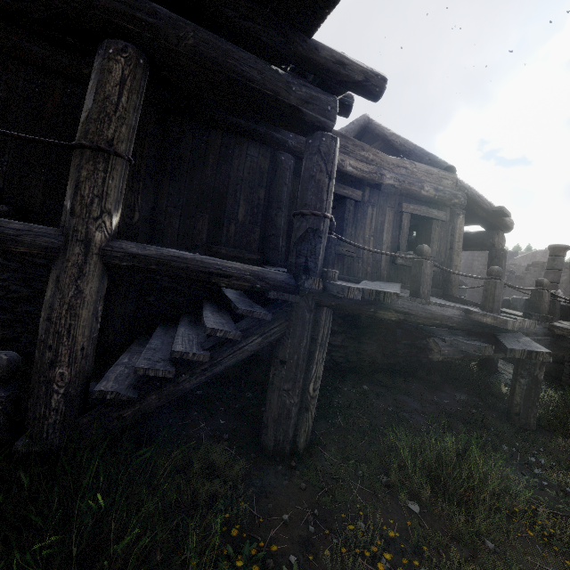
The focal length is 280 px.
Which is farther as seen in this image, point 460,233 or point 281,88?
point 460,233

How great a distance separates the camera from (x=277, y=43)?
3068mm

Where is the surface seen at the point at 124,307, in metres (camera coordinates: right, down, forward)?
(-2.62, 0.37, 4.64)

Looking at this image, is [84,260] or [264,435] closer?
[84,260]

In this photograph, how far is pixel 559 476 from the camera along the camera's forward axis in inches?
152

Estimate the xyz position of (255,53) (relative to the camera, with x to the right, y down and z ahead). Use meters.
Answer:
(-0.39, -3.02, 3.72)

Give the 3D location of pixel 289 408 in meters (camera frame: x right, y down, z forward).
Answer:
(0.05, 1.43, 3.30)

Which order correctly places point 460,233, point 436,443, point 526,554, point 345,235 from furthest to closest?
1. point 460,233
2. point 345,235
3. point 436,443
4. point 526,554

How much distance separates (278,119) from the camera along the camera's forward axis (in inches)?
132

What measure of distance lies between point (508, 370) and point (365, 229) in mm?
6547

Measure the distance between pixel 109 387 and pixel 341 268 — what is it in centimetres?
470

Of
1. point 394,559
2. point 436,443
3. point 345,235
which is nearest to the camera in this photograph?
point 394,559

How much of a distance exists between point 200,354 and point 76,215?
5.64ft

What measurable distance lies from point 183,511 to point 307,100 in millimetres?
4296

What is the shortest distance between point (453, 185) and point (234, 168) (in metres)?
5.41

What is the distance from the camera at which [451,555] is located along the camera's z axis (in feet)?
7.51

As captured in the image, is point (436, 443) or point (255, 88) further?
point (436, 443)

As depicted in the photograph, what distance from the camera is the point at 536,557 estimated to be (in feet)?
8.28

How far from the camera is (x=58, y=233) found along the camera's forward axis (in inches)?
102

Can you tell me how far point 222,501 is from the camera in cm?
253

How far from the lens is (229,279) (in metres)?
3.07

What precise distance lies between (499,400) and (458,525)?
15.2 ft

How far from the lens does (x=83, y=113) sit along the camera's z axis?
2.65m
